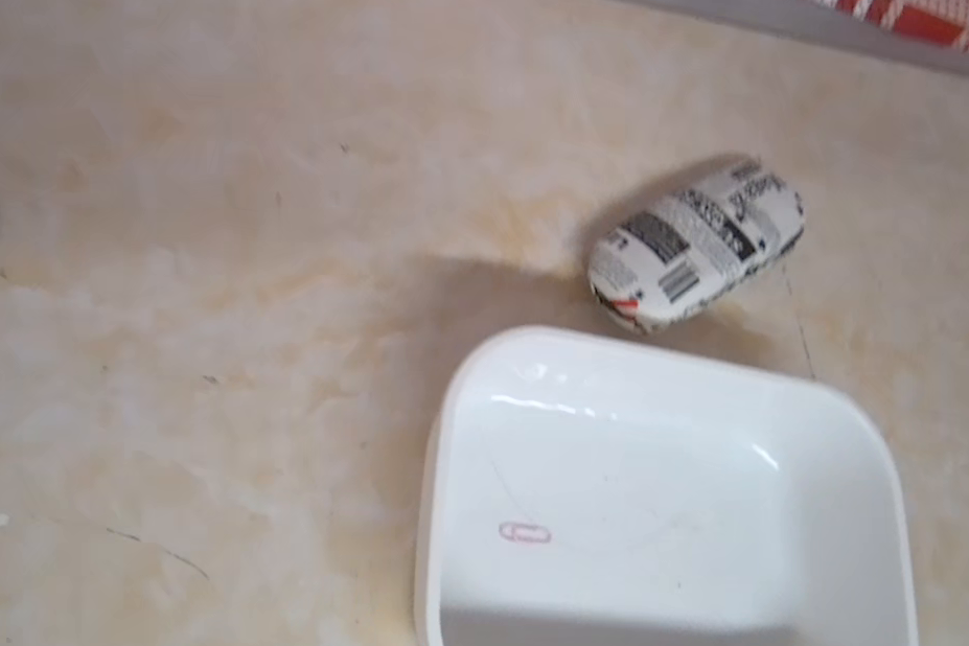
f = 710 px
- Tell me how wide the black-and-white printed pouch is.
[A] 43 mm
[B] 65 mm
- [B] 65 mm
